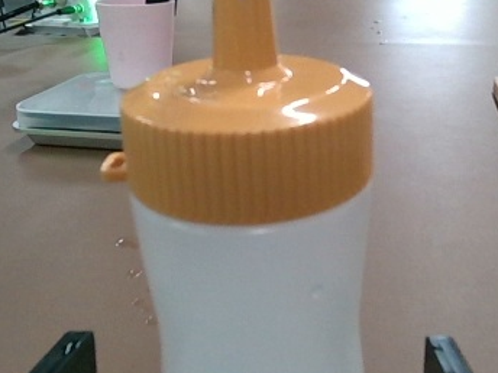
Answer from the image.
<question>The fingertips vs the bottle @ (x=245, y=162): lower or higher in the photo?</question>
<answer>The fingertips are lower in the photo.</answer>
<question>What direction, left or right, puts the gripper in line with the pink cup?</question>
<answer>Left, I think.</answer>
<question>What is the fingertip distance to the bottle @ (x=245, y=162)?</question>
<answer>The fingertips are 3.4 in from the bottle @ (x=245, y=162).</answer>
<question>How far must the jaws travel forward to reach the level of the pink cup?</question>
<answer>14.5 in or so.</answer>
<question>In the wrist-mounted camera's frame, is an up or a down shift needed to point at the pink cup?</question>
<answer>Looks like up.</answer>
